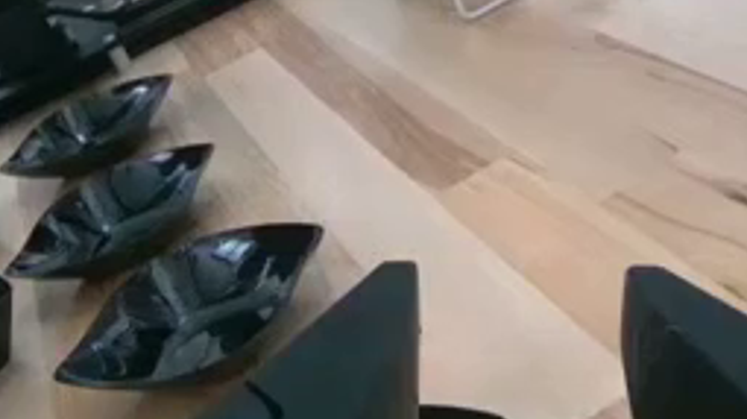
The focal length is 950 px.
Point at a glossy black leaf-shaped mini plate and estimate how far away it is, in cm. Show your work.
Location: (180, 326)
Endpoints: (56, 377), (306, 263)
Apparent span = √((306 − 56)² + (377 − 263)²) = 275 px
True span ≈ 9.8 cm
Depth = focal length × true span / apparent span = 950 × 9.8 / 275 = 33.9 cm
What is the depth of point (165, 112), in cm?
57.5
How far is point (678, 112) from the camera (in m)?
0.40
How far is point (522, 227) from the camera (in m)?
0.36
